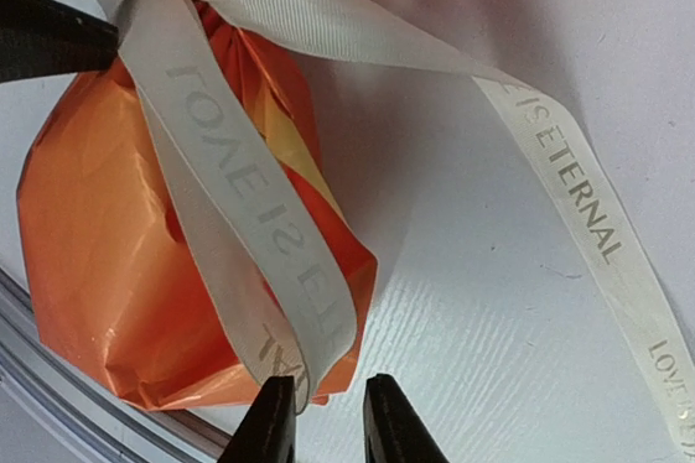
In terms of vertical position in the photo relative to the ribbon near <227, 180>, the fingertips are further down.
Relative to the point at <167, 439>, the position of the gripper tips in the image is higher.
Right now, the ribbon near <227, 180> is 2.2in from the gripper tips.
